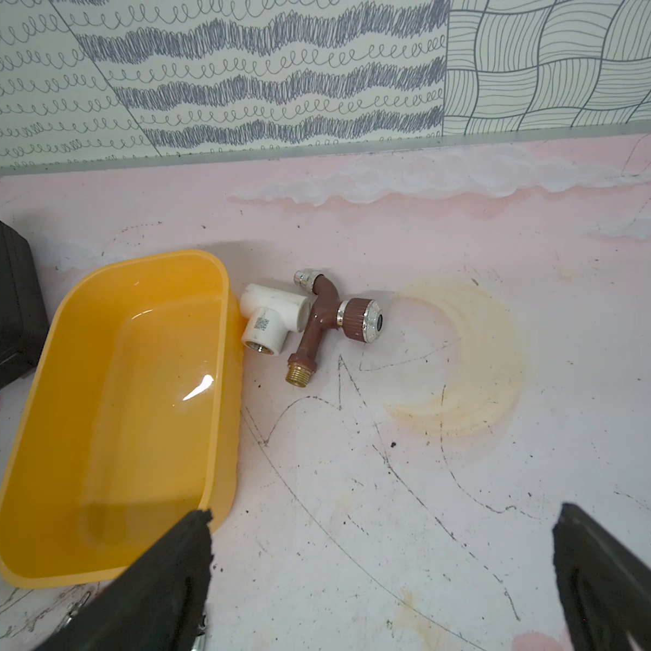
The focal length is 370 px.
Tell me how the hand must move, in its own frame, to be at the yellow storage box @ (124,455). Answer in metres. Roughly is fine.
Left by 0.23 meters / down by 0.17 meters / forward by 0.18 meters

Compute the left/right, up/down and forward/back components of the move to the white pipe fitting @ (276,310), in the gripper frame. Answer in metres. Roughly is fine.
Left by 0.10 meters / down by 0.06 meters / forward by 0.25 meters

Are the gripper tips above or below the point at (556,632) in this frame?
Above

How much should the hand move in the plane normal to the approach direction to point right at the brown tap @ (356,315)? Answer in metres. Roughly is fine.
Left by 0.02 meters / down by 0.06 meters

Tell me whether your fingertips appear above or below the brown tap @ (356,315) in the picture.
Below

